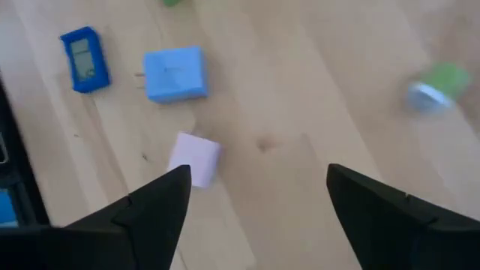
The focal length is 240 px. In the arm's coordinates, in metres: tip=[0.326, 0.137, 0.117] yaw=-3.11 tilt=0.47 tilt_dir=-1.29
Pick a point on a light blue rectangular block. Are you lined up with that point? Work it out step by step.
Light blue rectangular block: at (174, 66)
Spot straight below the gripper: (266, 164)
Gap right in the image ≈ -0.085 m
Gap up in the image ≈ 0.092 m
Image right, in the arm's axes = (cos(yaw), sin(yaw)) = (cos(-3.11), sin(-3.11)) = (-1.000, -0.032)
Image up, in the arm's axes = (-sin(yaw), cos(yaw)) = (0.032, -1.000)
Move = gap right × image right + gap up × image up = -0.085 × (-1.000, -0.032) + 0.092 × (0.032, -1.000) = (0.088, -0.089) m
Target = tip + move = (0.326, 0.137) + (0.088, -0.089) = (0.414, 0.048) m
Distance to move = √(0.088² + (-0.089)²) = 0.125 m
Lined up (within 0.02 m)? 0.125 ≥ 0.02, so no
